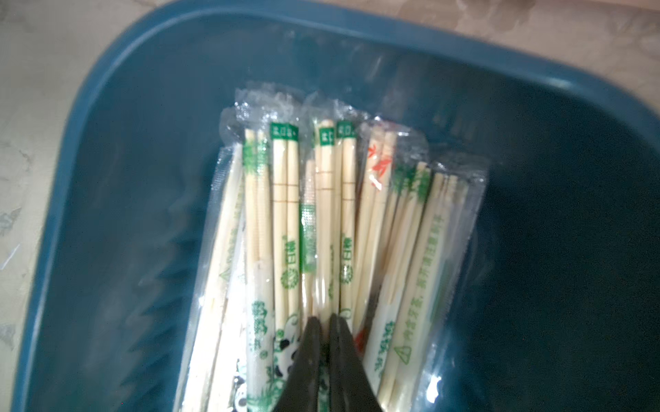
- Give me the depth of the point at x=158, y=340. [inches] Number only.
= 4.7
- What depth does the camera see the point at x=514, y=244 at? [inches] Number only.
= 3.7
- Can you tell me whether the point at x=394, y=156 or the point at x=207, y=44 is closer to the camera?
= point at x=207, y=44
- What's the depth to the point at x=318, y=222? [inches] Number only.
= 3.8
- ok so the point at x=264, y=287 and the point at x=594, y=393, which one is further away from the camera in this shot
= point at x=264, y=287
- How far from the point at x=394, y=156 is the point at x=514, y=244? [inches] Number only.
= 2.3
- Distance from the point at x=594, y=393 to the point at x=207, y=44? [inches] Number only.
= 5.6
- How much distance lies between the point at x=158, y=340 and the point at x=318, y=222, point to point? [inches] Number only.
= 4.1
